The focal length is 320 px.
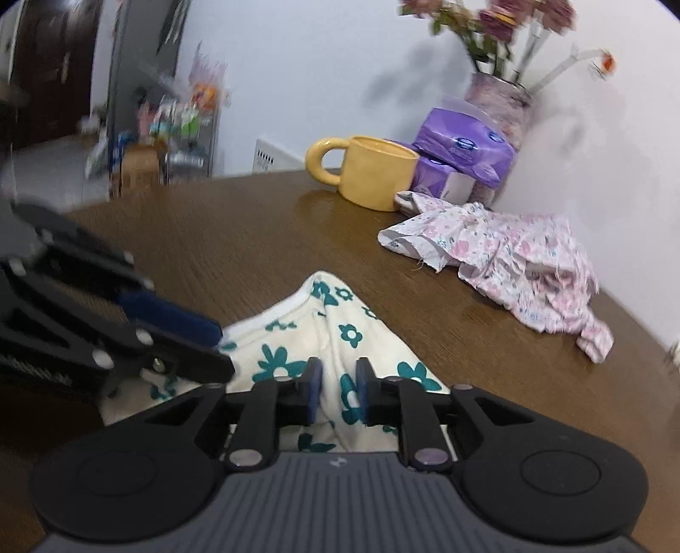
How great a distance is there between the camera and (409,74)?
63.2cm

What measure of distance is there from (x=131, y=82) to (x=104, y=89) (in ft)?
4.733

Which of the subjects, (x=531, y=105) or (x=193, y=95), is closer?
(x=531, y=105)

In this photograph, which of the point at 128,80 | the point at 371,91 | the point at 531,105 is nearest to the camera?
the point at 531,105

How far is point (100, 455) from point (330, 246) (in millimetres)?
270

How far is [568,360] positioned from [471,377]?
5.36 inches

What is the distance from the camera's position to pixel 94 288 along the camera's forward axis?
129 mm

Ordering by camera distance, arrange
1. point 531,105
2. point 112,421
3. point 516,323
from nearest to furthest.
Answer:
point 112,421
point 516,323
point 531,105

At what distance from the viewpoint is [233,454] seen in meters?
0.057

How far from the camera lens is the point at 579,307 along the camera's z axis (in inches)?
11.97

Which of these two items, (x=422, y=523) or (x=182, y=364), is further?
(x=182, y=364)

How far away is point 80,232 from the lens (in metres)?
0.136

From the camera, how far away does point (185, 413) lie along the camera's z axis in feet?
0.238

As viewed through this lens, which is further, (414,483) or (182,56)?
(182,56)

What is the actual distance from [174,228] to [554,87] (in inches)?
26.10

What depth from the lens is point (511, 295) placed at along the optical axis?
283mm

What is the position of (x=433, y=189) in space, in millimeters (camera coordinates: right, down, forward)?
(132, -141, 422)

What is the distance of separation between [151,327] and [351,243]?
0.735ft

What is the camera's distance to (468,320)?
0.260m

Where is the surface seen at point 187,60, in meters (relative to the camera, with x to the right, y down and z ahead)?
(-1.066, -1.597, 1.611)

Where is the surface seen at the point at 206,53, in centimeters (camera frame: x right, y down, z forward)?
(-79.1, -139.0, 137.9)

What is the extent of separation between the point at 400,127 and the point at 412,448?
0.784m

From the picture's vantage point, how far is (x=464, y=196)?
0.469 m
